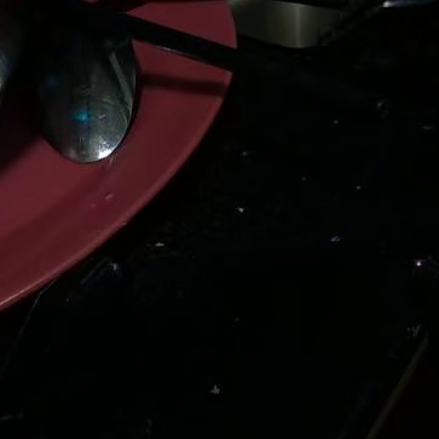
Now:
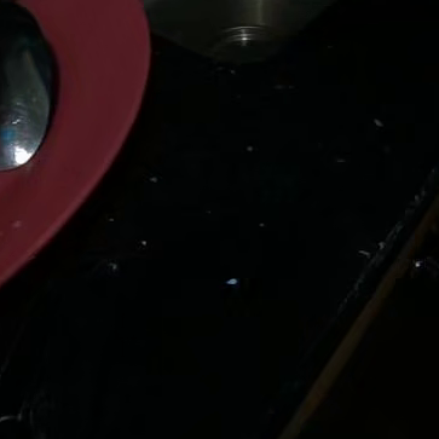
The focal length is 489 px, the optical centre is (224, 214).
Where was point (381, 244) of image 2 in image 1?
out of view
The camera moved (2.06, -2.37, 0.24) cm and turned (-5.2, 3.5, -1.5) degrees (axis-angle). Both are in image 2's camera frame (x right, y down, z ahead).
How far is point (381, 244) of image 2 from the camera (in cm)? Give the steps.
Same point in image 1: out of view, so can't triangulate
Depth ≈ 13.2 cm
